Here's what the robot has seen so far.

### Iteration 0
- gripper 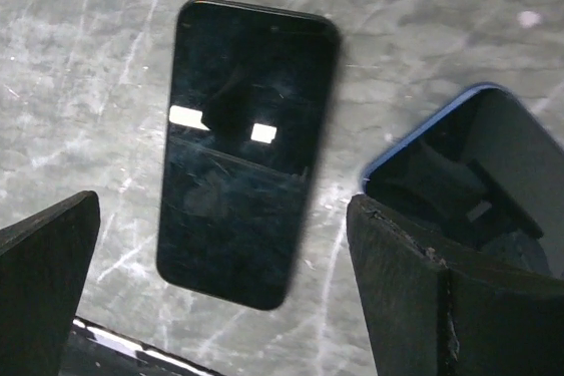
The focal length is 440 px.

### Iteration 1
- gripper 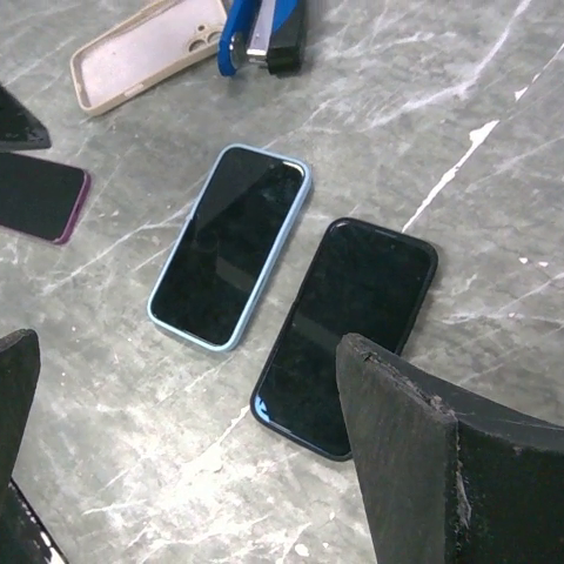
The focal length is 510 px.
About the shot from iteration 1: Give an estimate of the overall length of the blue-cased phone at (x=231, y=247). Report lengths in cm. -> 15.2 cm
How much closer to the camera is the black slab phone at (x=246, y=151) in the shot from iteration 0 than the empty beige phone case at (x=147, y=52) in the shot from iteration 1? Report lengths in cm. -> 25.9 cm
